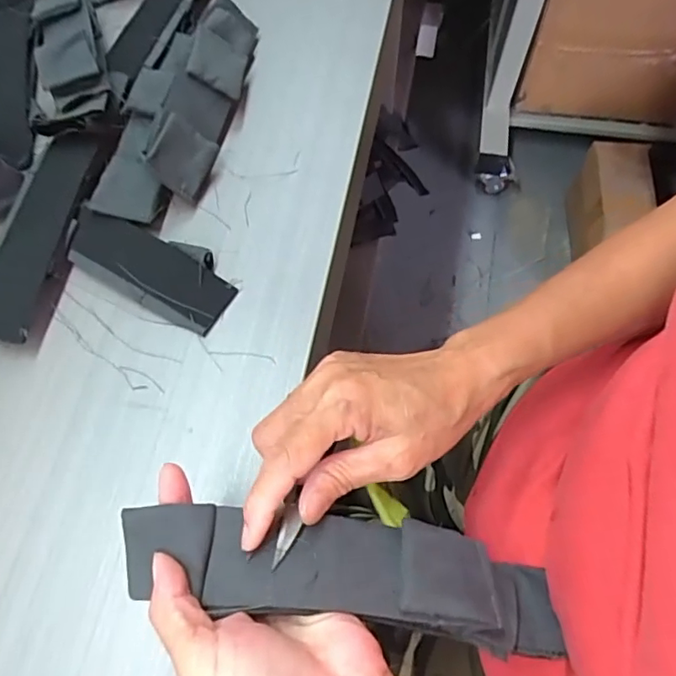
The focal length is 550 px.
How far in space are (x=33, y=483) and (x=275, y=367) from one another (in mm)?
166

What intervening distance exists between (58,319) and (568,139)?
1.238m

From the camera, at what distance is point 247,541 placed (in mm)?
253

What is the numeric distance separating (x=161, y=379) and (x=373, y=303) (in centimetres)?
84.0

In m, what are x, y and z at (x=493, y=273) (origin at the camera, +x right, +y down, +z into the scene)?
(0.339, -0.139, 1.202)

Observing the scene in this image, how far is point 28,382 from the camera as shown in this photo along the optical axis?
0.368m

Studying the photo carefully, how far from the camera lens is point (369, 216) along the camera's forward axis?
1.014 meters

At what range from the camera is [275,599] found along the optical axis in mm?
246

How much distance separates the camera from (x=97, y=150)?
0.425 meters

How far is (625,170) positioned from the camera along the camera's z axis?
108.3 centimetres

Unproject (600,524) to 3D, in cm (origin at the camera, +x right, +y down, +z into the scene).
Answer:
(12.1, 8.6, 25.2)

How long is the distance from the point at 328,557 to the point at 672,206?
0.290 m

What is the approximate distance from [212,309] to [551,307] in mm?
223

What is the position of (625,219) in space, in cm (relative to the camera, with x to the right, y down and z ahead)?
(54.4, -22.3, 104.8)

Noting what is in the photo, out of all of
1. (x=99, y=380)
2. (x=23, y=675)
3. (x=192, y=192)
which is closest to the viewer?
(x=23, y=675)

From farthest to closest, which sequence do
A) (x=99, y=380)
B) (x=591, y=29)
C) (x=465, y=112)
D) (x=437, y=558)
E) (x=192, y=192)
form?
(x=465, y=112)
(x=591, y=29)
(x=192, y=192)
(x=99, y=380)
(x=437, y=558)

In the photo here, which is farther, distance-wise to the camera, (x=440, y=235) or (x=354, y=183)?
(x=440, y=235)

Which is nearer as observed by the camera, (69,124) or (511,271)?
(69,124)

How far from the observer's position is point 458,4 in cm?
129.9

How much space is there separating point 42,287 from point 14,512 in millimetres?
153

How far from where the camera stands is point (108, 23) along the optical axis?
1.657 ft

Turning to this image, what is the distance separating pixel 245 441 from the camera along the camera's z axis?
0.358 meters

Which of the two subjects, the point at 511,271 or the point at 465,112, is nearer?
the point at 511,271
